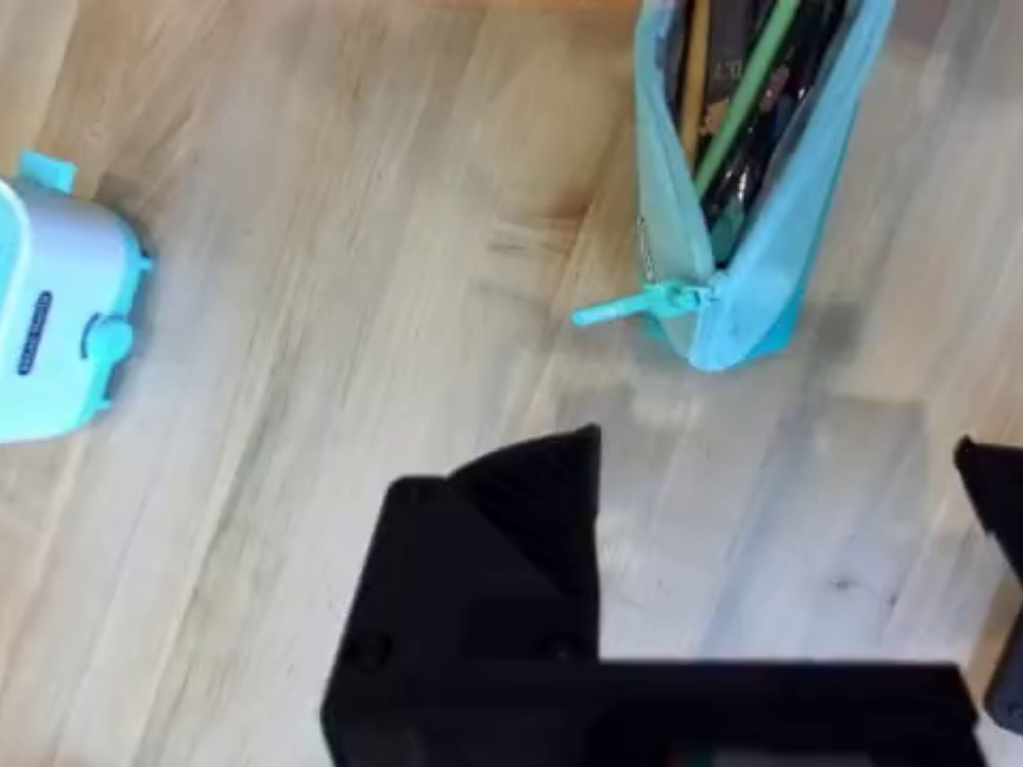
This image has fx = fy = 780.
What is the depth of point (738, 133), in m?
0.37
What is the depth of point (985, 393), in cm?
40.3
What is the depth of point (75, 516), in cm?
46.6
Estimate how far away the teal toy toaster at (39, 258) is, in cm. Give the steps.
Real size ≈ 15.0 cm
Endpoints: (39, 156), (39, 437)
Size in pixels = 437 - 156 = 281 px
Distance = focal length × real size / size in pixels = 780 × 15.0 / 281 = 41.6 cm
